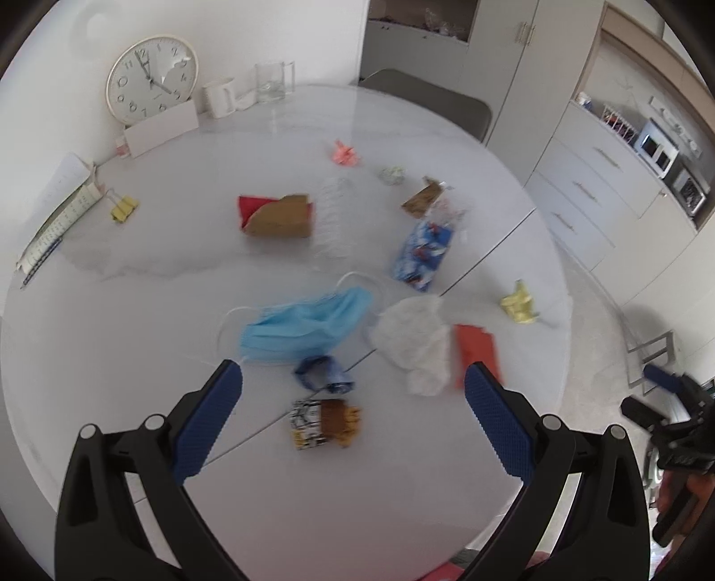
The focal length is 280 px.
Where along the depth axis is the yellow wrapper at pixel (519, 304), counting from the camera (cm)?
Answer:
Roughly 30.5cm from the viewpoint.
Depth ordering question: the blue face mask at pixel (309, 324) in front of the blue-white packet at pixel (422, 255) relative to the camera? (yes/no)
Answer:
Yes.
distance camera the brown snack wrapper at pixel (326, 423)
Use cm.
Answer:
About 21.9cm.
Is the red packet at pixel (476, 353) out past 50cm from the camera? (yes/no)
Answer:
No.
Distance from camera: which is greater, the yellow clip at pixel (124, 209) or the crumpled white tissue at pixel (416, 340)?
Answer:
The yellow clip, I'd say.
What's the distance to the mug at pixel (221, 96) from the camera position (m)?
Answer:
About 0.501m.
